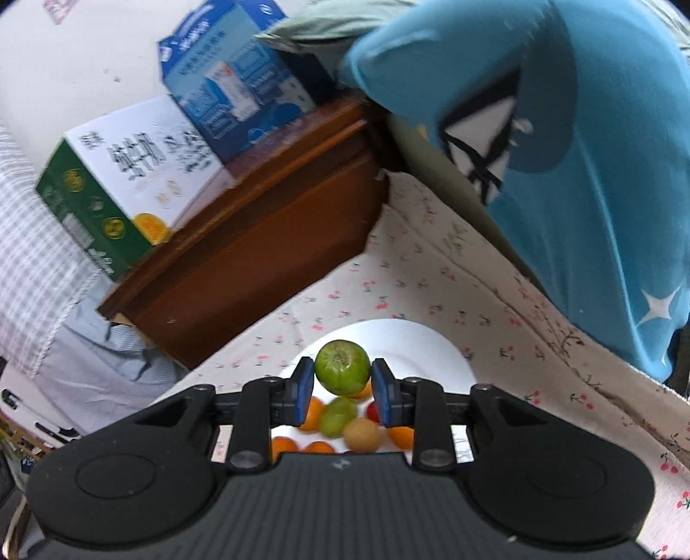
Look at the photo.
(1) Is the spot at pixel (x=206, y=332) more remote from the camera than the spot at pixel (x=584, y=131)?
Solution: Yes
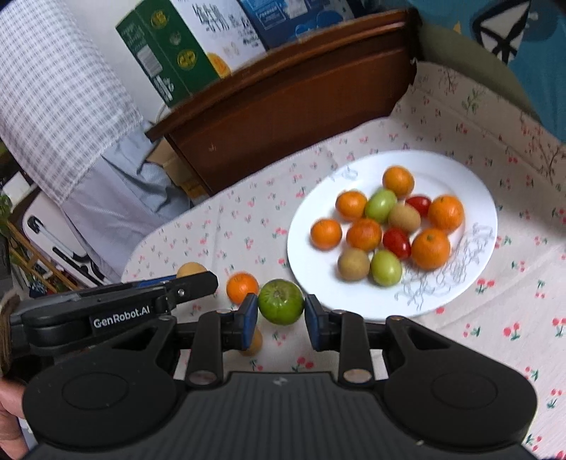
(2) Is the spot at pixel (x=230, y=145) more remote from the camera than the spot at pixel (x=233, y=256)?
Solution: Yes
